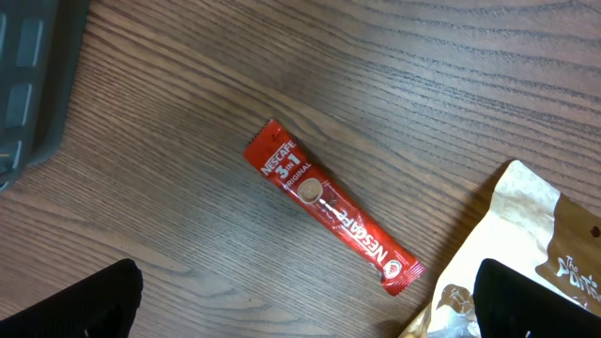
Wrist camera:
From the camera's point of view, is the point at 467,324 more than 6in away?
yep
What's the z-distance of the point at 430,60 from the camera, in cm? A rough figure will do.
19cm
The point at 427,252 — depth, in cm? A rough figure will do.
23cm
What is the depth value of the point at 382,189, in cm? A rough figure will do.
22cm
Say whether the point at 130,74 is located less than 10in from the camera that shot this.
yep
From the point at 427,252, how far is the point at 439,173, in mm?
62mm
